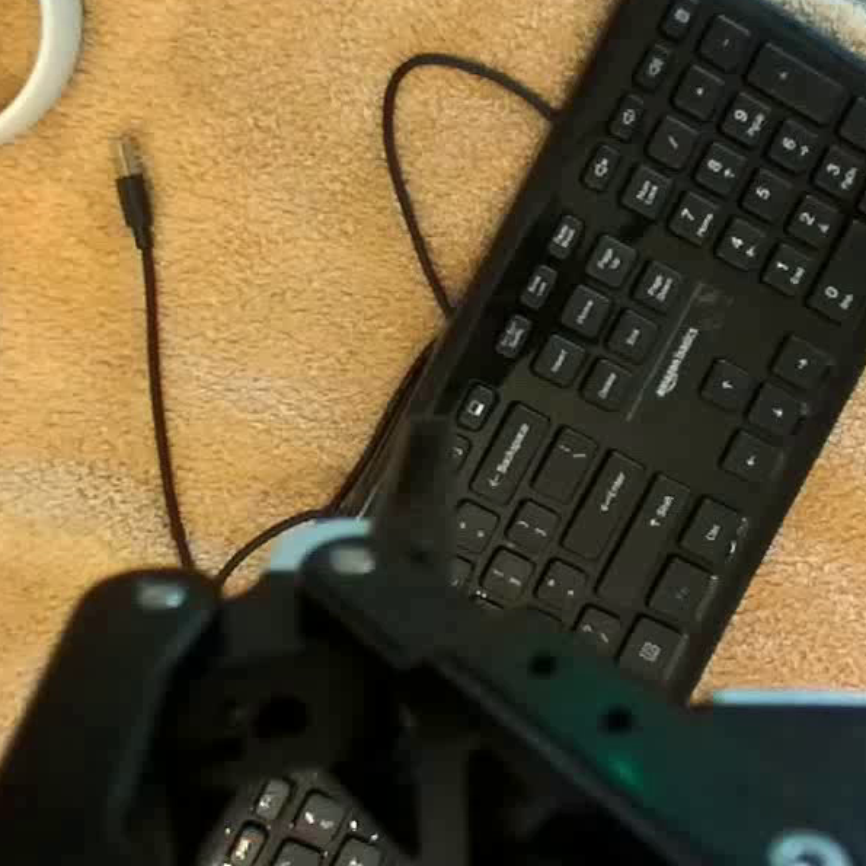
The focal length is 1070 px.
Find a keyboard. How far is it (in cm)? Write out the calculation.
Pixel: (750, 172)
Edges: (496, 235), (837, 416)
Apparent size = sqrt((837 - 496)^2 + (416 - 235)^2) = 386 px
True size ≈ 13.7 cm
Depth = focal length * true size / apparent size = 1070 * 13.7 / 386 = 38.0 cm
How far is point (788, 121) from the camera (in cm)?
37.0
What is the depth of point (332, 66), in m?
0.371
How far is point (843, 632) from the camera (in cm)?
40.4
